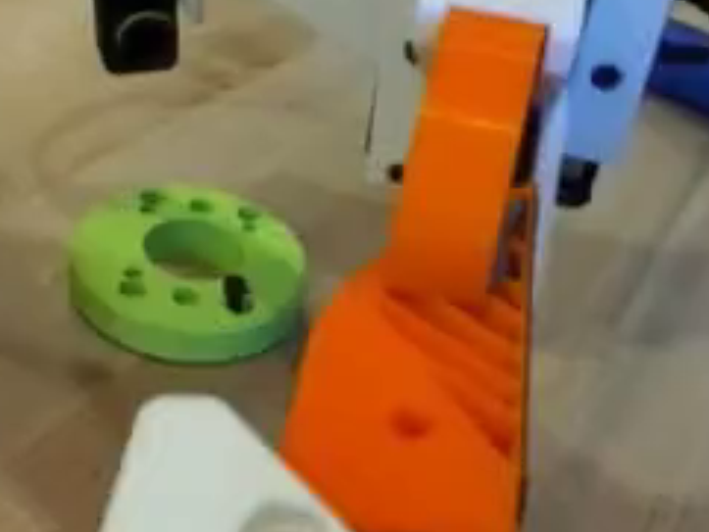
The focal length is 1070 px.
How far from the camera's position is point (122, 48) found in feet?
1.22

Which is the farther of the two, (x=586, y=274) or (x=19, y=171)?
(x=586, y=274)

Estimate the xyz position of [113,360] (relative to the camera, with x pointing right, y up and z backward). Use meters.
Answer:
(-0.084, -0.033, -0.382)

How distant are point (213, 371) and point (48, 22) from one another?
26.1 cm

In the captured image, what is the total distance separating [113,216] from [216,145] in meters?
0.10

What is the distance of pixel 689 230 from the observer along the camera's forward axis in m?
0.54

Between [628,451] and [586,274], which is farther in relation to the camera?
[586,274]

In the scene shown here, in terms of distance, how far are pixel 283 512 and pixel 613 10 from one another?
0.594ft

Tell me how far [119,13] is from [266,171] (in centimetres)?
14.9

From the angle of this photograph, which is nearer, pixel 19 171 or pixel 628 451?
pixel 628 451

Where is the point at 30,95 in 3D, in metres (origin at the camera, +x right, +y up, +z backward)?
(-0.148, 0.078, -0.504)

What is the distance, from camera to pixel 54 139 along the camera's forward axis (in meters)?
0.48

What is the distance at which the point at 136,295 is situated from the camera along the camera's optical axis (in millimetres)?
392

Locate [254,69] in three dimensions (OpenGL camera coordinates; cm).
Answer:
(-5.2, 10.4, -57.3)

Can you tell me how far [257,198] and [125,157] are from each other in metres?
0.06

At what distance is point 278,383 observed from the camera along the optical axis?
389 mm

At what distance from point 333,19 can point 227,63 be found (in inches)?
10.39

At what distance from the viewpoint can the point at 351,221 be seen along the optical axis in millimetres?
483

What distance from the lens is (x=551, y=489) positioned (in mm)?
379

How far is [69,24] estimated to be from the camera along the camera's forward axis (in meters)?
0.56

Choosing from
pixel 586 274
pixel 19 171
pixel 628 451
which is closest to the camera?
pixel 628 451

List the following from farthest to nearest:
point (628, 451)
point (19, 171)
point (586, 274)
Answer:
point (586, 274), point (19, 171), point (628, 451)

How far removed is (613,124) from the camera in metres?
0.27
